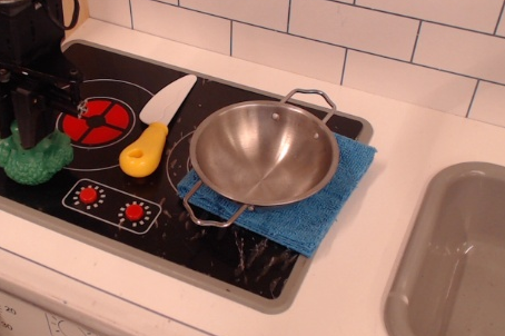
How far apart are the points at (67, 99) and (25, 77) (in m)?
0.04
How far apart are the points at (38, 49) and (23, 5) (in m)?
0.03
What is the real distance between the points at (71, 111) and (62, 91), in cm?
1.5
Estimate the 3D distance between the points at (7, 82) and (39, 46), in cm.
3.5
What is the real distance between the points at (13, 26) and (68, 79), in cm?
4.2
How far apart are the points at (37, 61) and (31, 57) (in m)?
0.006
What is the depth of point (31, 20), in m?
0.40
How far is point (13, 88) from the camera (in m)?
0.43
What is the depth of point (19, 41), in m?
0.39
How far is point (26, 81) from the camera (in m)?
0.42
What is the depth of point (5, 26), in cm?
38.7
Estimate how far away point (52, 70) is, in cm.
40.0
